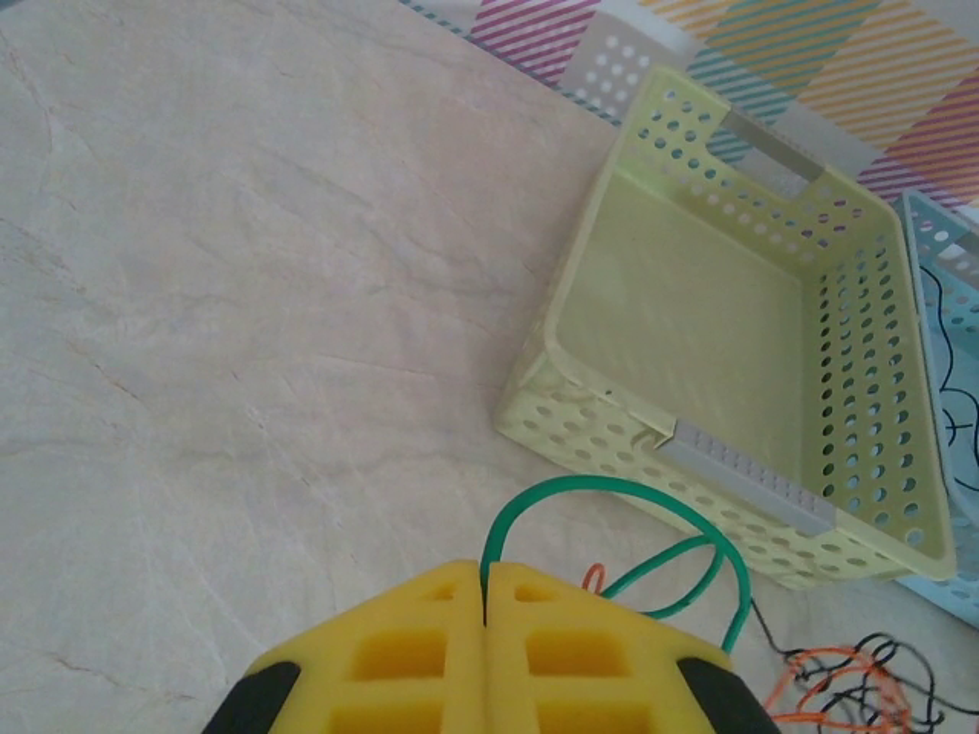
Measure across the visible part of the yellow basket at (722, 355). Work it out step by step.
Real size ≈ 20.9 cm
Edges: (572, 243), (937, 439)
Size in pixels = sqrt((937 - 572)^2 + (439 - 243)^2) = 414 px
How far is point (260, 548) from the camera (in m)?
0.238
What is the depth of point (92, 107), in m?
0.319
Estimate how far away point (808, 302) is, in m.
0.457
